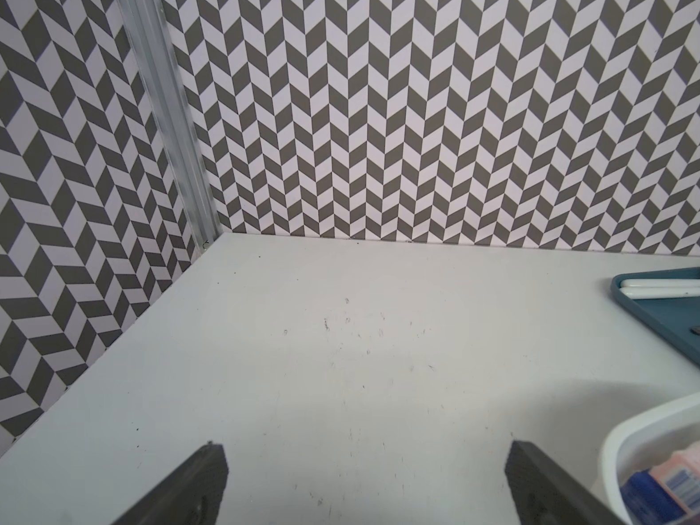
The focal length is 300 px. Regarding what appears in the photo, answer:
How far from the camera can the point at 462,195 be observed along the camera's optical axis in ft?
1.481

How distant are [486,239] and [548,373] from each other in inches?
10.23

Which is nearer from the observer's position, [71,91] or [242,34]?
[71,91]

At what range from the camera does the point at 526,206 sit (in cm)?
44.9

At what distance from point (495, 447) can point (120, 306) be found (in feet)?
1.324

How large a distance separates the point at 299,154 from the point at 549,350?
0.378 metres

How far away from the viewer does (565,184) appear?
432mm

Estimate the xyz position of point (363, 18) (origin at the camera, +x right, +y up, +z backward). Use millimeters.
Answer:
(16, 270, -366)

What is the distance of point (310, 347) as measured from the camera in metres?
0.271

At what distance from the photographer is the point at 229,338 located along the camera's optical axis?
28.4 cm

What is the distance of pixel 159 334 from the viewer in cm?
28.6

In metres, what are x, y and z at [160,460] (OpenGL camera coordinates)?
(-0.132, -0.129, -0.200)

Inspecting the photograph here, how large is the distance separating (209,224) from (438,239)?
373 mm

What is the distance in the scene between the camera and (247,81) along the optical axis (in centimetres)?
40.5

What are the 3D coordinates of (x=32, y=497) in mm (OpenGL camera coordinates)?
(-206, -141, -182)

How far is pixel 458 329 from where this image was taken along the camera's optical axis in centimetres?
28.9

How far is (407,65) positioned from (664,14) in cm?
27.2

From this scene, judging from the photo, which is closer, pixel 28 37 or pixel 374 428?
pixel 374 428

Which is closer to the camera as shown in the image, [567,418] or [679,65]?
[567,418]

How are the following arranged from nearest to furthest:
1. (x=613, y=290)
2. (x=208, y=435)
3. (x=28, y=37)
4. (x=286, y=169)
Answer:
(x=208, y=435) → (x=28, y=37) → (x=613, y=290) → (x=286, y=169)

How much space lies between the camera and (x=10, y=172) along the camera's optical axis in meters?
0.242

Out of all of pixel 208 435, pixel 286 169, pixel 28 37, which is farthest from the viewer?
pixel 286 169

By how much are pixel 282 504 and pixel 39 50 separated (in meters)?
0.401
